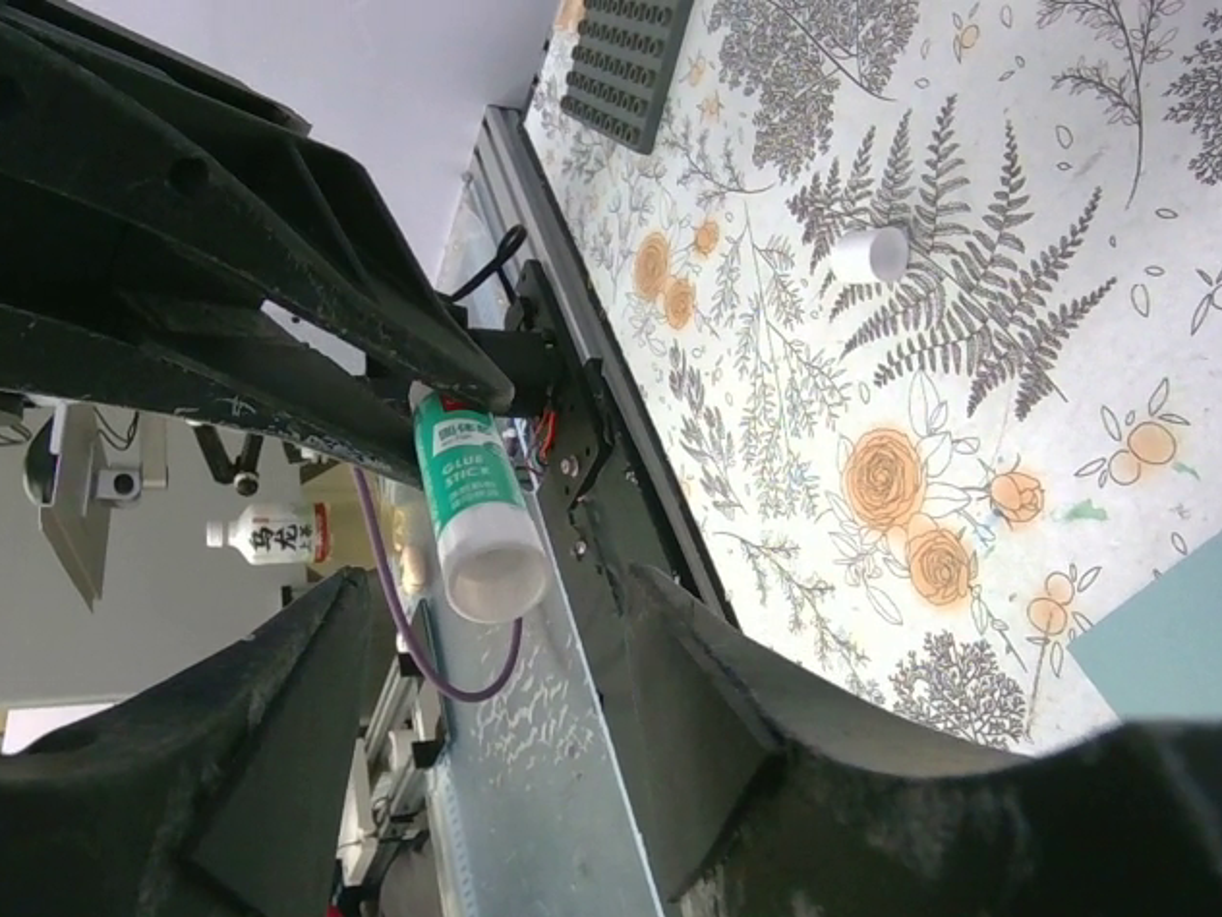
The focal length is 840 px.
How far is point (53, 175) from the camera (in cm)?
14.7
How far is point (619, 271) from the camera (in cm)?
52.7
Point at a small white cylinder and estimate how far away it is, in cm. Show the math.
Pixel: (871, 250)
Edges: (830, 258), (907, 253)
Apparent size = √((907 - 830)² + (258 - 253)²) = 77 px
Real size ≈ 2.7 cm
Depth = focal length × real size / apparent size = 840 × 2.7 / 77 = 29.5 cm
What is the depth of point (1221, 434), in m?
0.216
